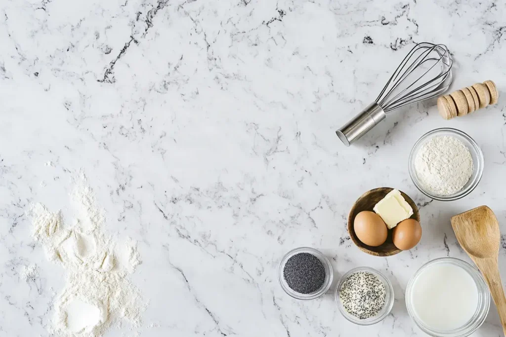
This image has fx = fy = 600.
- length the metal balloon whisk @ [404, 87] please
Report lengths in m. Answer in JSON.
- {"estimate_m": 0.212}
- Actual length of the wooden honey dipper @ [467, 100], please. Report lengths in m. Answer in JSON.
- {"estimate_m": 0.092}
- how far away is the wooden honey dipper @ [467, 100] from the glass bowl of flour @ [445, 164]
Report lengths in m. Answer in JSON.
- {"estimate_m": 0.100}
- the clear glass bowl @ [473, 154] how wide
Report lengths in m. Answer in JSON.
- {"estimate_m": 0.112}
